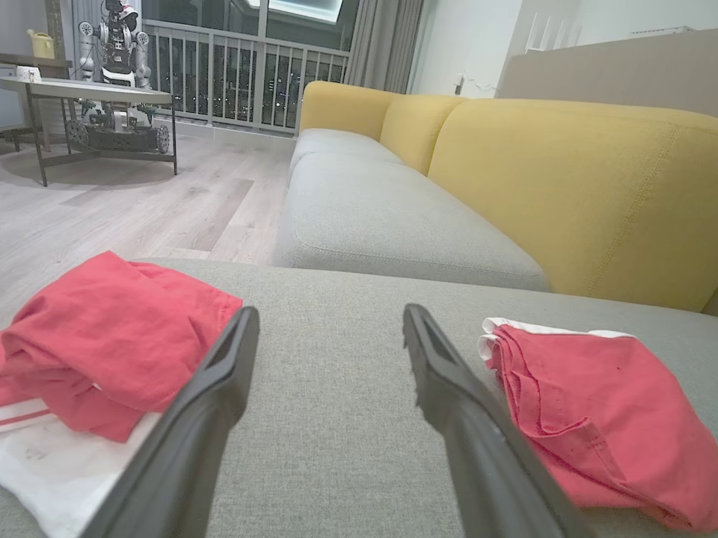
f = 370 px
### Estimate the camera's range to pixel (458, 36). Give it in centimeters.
216.4 cm, roughly.

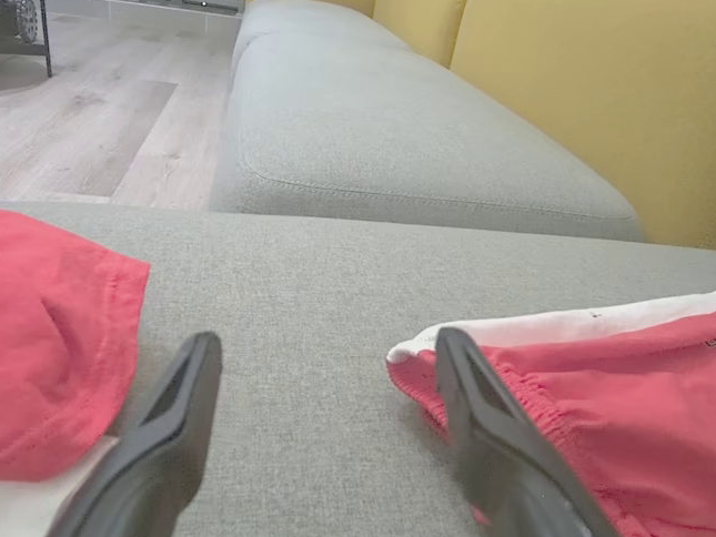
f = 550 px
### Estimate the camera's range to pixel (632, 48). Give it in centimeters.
82.0 cm, roughly.

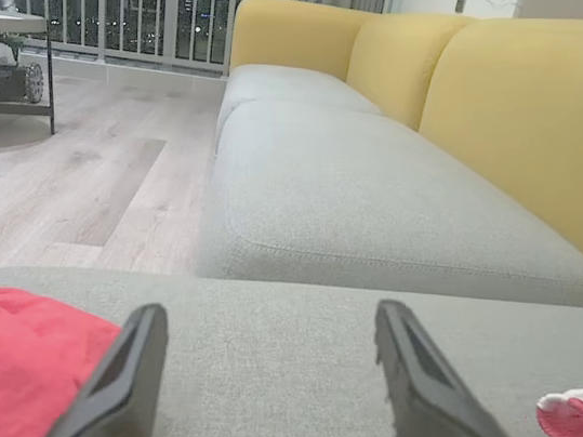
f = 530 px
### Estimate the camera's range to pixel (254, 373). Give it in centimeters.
34.8 cm, roughly.

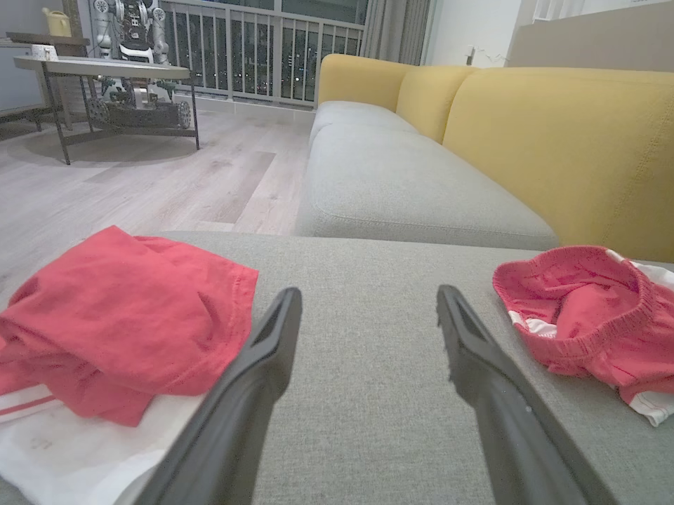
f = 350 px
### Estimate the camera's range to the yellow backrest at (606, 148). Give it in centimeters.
62.0 cm, roughly.

